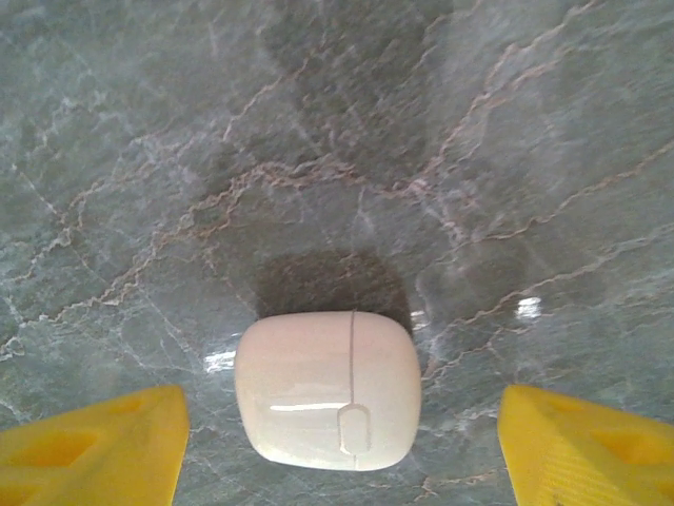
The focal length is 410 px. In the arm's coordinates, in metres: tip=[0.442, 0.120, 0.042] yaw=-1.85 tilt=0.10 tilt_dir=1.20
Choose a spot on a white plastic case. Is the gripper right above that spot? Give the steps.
White plastic case: pixel (329, 388)
Going straight down, the gripper lands at: (343, 401)
Error right in the picture: about -0.003 m
Error up in the picture: about 0.004 m
Picture right, in the arm's axes = (cos(yaw), sin(yaw)) = (cos(-1.85), sin(-1.85)) = (-0.276, -0.961)
Picture up, in the arm's axes = (-sin(yaw), cos(yaw)) = (0.961, -0.276)
Move = error right * picture right + error up * picture up = -0.003 * (-0.276, -0.961) + 0.004 * (0.961, -0.276) = (0.005, 0.002) m
Goal = tip + move = (0.442, 0.120) + (0.005, 0.002) = (0.447, 0.122) m
Distance to move = sqrt(0.005^2 + 0.002^2) = 0.005 m
Lined up (within 0.02 m)? 0.005 < 0.02, so yes
